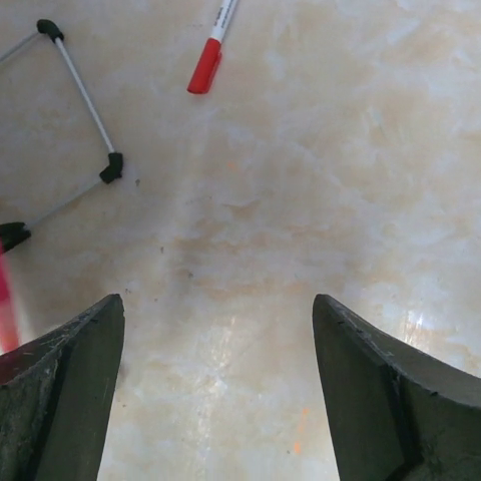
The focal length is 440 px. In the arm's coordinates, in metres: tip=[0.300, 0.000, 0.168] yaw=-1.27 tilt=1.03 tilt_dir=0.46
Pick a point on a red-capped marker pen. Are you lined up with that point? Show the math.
Red-capped marker pen: at (210, 55)
Spot straight below the gripper: (279, 304)
Offset right in the image ~ -0.046 m
Offset up in the image ~ 0.181 m
Image right, in the arm's axes = (cos(yaw), sin(yaw)) = (cos(-1.27), sin(-1.27)) = (0.296, -0.955)
Image up, in the arm's axes = (-sin(yaw), cos(yaw)) = (0.955, 0.296)
Move = offset right * image right + offset up * image up = -0.046 * (0.296, -0.955) + 0.181 * (0.955, 0.296) = (0.159, 0.098) m
Target = tip + move = (0.300, 0.000) + (0.159, 0.098) = (0.459, 0.098) m
Length of the move = sqrt(0.159**2 + 0.098**2) = 0.187 m
Lined up (within 0.02 m)? 0.187 >= 0.02, so no
